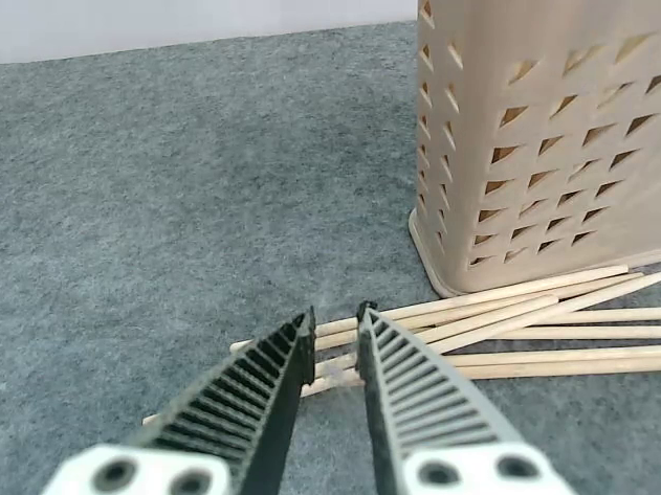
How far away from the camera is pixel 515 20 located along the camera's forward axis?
4.90 inches

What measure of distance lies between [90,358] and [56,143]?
0.640ft

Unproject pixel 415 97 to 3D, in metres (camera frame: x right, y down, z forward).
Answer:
(0.062, -0.109, 0.345)

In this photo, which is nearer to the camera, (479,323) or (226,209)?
(479,323)

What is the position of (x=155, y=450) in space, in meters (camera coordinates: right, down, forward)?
(-0.030, 0.035, 0.082)

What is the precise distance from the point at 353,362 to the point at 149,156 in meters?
0.216

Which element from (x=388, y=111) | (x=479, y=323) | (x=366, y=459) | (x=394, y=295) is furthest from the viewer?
(x=388, y=111)

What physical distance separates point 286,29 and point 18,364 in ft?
1.099

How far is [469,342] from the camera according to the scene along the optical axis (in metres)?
0.212

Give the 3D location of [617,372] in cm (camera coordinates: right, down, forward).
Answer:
(12.2, 5.3, 20.2)

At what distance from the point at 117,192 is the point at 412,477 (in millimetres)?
293

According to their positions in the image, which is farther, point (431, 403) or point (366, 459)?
point (366, 459)

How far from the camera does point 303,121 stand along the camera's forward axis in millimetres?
340

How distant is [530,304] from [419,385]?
14.0cm

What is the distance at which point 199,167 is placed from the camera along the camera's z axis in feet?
1.046

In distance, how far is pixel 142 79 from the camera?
0.398 metres

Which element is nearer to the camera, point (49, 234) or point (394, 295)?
point (394, 295)

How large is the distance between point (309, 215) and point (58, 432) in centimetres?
16.5

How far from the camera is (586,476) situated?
0.179 m

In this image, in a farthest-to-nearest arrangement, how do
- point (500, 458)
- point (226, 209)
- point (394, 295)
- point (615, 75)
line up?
1. point (226, 209)
2. point (394, 295)
3. point (615, 75)
4. point (500, 458)

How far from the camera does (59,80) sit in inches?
16.20

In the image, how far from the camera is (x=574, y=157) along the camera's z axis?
0.167 m

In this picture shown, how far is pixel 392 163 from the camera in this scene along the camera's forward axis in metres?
0.303
